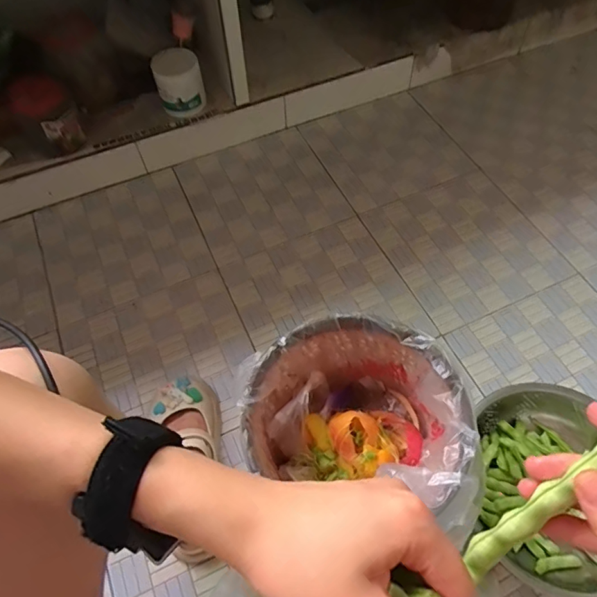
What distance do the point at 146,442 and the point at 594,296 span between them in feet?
2.83

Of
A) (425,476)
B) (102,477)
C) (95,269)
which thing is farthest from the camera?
(95,269)

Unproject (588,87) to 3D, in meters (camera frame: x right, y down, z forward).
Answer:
(0.730, -0.530, 1.167)

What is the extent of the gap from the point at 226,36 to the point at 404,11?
0.54 m

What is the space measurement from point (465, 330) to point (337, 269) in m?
0.25

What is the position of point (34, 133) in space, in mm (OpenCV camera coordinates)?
(-499, -313, 880)

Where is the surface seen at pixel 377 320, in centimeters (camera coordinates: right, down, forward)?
(8.6, 2.4, 51.0)

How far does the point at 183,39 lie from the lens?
0.95m

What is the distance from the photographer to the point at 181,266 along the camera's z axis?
2.930ft

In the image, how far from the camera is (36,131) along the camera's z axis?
88.6 cm

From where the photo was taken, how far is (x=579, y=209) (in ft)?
3.09

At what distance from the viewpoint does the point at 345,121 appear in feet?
3.55

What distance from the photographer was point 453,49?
111.7 cm

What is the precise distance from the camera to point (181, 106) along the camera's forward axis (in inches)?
36.30

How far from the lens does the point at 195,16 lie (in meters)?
0.94

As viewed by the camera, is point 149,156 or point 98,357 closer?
point 98,357

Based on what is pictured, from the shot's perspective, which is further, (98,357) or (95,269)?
(95,269)

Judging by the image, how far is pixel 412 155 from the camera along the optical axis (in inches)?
40.77

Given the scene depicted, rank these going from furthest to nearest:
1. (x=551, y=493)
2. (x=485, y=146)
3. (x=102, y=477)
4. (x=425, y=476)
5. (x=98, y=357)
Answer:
(x=485, y=146)
(x=98, y=357)
(x=425, y=476)
(x=551, y=493)
(x=102, y=477)

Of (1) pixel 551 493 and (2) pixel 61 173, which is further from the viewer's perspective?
(2) pixel 61 173

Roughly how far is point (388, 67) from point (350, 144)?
8.24 inches

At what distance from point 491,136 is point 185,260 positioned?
2.500 feet

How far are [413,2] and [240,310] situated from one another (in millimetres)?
910
